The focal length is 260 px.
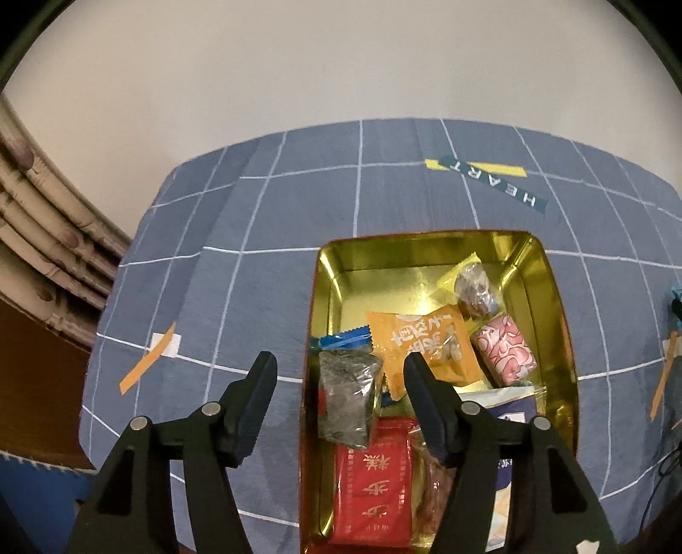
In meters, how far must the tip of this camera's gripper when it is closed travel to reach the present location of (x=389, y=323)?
0.065

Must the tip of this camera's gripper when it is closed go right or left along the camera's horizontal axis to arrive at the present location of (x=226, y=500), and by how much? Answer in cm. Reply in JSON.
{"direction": "left", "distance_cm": 2.6}

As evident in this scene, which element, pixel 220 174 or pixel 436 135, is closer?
pixel 436 135

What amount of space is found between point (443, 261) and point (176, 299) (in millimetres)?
287

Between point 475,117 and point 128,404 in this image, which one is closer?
point 128,404

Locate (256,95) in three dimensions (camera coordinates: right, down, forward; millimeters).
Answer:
(-132, -307, 315)

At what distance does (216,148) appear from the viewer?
41.0cm

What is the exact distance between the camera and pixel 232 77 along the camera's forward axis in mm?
281

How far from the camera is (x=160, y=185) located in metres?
0.496

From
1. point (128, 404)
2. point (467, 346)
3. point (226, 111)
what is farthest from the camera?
point (226, 111)

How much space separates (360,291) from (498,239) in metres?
0.121

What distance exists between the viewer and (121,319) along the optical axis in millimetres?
277

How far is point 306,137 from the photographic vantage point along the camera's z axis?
13.89 inches

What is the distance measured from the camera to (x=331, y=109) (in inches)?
13.24

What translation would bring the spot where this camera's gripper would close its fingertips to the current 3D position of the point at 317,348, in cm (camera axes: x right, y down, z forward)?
(-1.5, 0.4, 4.2)

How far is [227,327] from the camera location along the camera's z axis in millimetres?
232

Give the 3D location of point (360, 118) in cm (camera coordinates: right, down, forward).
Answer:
(3.2, -26.6, 34.5)

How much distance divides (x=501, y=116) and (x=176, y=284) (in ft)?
1.710

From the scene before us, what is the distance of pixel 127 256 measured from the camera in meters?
0.336

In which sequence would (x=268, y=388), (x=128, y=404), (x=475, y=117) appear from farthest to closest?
(x=475, y=117) → (x=128, y=404) → (x=268, y=388)

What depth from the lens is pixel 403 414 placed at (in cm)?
16.9

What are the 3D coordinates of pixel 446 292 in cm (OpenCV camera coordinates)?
(8.0, 0.2, 18.6)

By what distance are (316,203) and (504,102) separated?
0.331 metres

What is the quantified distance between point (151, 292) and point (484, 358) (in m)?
0.372

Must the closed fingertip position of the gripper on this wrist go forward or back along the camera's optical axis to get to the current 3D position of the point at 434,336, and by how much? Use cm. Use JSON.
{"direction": "forward", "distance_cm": 3.6}

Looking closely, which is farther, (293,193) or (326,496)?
(293,193)

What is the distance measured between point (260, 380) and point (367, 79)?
0.390 m
